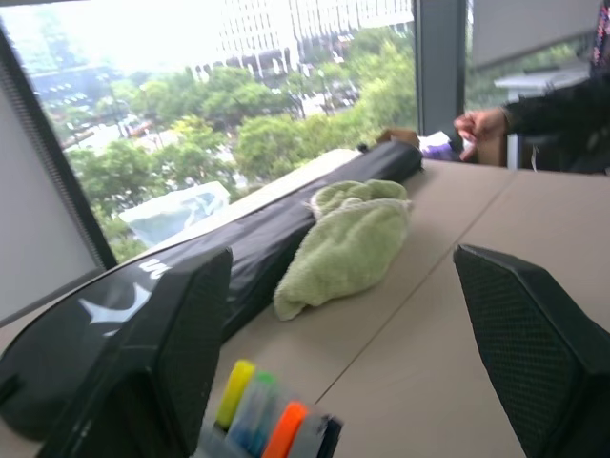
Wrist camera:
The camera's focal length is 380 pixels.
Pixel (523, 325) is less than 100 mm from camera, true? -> Yes
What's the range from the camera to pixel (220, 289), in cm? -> 9.1 cm
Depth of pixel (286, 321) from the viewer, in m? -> 0.416 m
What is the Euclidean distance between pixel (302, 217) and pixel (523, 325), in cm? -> 47.7 cm
